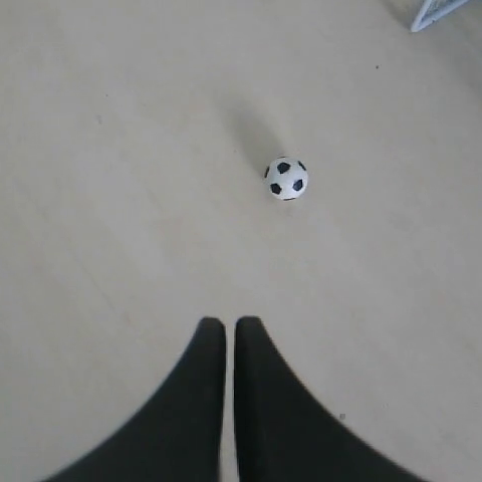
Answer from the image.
What's the minimum gripper opening that fits around the soccer ball, in cm?
Answer: 3.4 cm.
